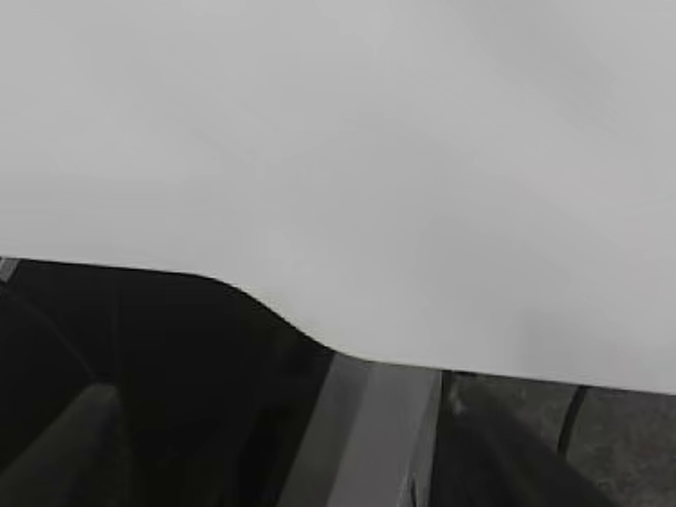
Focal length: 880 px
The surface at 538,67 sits 256 mm from the camera.
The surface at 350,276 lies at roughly 285 mm from the camera.
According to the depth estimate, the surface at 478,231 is 273 mm from the camera.
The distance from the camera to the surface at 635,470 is 1128 mm.
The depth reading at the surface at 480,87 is 260 mm.
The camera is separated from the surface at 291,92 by 270 mm.
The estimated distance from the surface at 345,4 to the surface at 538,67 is 59 mm.
